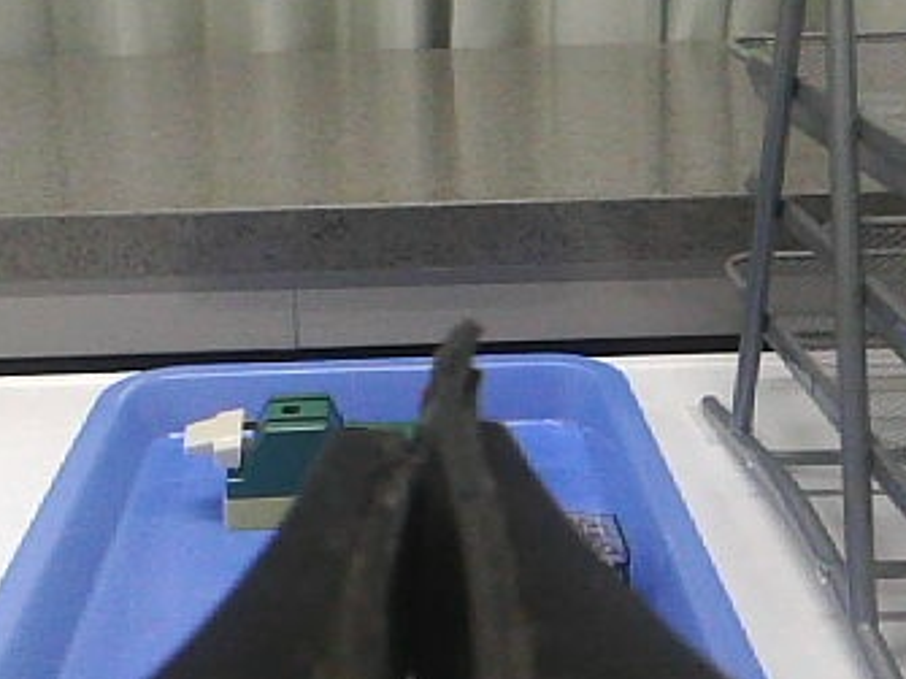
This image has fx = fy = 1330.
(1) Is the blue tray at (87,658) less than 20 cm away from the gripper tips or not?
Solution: no
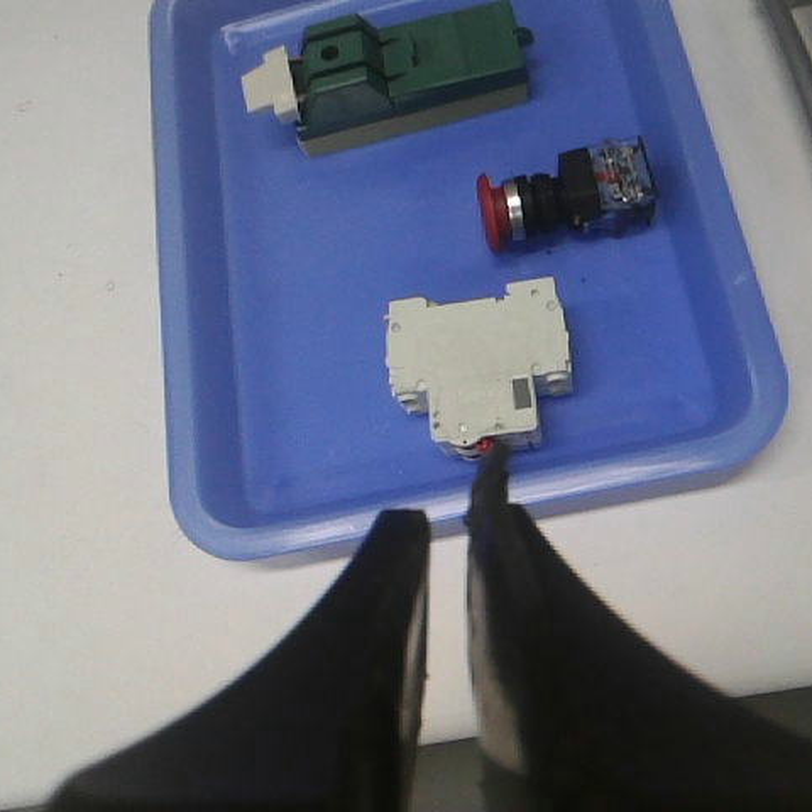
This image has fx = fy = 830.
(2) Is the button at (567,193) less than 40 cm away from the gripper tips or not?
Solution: yes
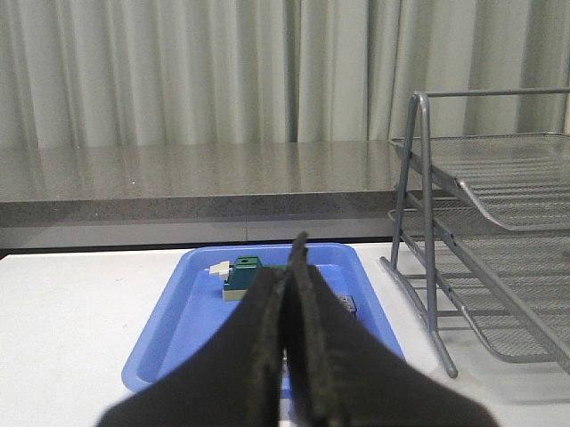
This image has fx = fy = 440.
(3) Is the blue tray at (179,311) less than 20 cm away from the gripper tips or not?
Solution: no
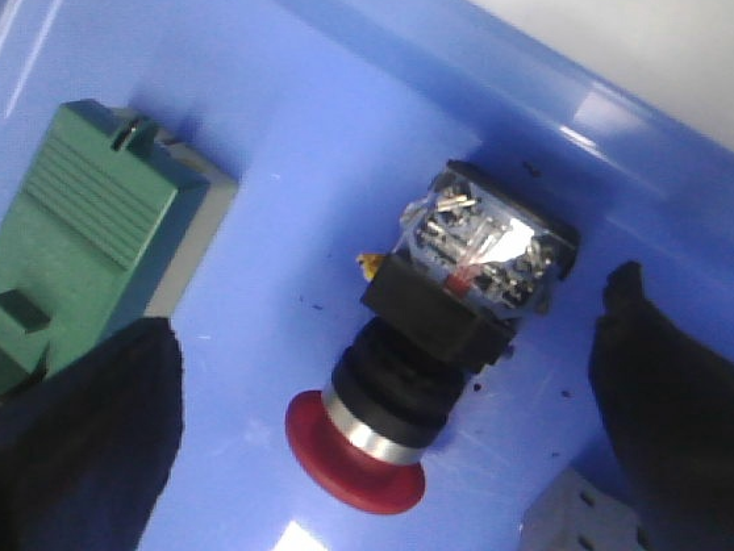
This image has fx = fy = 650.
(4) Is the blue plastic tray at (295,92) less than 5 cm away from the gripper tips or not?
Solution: no
